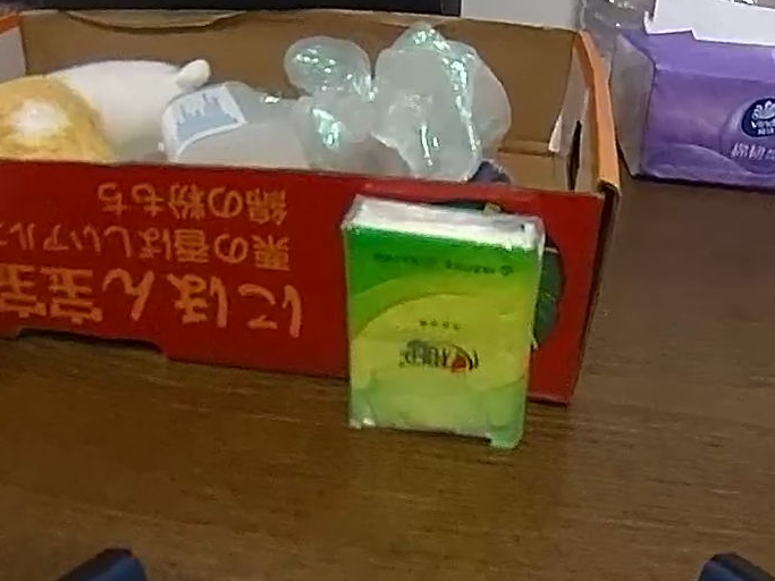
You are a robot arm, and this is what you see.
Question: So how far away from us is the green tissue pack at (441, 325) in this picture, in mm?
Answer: 222 mm.

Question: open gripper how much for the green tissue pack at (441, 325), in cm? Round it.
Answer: 5 cm.

